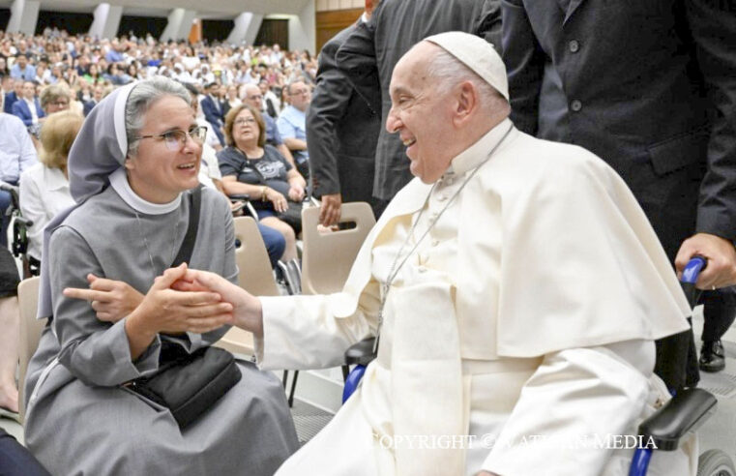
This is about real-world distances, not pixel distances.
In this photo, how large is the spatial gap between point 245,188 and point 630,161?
3917 millimetres

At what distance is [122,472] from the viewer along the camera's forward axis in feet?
5.64

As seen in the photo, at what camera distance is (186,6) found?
31016 mm

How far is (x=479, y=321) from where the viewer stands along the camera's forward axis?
1393 millimetres

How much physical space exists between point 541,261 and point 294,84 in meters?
6.82

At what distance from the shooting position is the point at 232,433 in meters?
1.88

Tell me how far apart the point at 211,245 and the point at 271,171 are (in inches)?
148

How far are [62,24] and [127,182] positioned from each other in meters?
33.3

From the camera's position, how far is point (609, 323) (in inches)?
50.2

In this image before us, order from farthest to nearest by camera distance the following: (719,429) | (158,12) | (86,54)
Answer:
(158,12) → (86,54) → (719,429)

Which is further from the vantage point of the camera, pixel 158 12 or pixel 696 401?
pixel 158 12

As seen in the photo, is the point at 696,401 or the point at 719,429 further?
the point at 719,429

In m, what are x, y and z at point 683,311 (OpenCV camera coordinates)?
(0.58, 0.13, 1.43)

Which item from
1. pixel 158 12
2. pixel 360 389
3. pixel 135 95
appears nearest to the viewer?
pixel 360 389

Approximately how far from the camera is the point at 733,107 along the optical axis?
1.61 meters

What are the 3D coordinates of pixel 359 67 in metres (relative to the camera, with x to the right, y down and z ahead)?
(-0.04, -0.70, 3.18)

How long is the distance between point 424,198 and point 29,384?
43.2 inches

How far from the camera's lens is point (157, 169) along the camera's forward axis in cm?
197

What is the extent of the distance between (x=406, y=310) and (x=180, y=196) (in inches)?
36.3

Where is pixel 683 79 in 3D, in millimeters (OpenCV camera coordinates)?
(717, -360, 1771)

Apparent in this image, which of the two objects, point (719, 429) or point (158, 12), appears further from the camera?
point (158, 12)

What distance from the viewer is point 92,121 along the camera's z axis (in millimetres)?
1982

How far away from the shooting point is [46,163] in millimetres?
3945
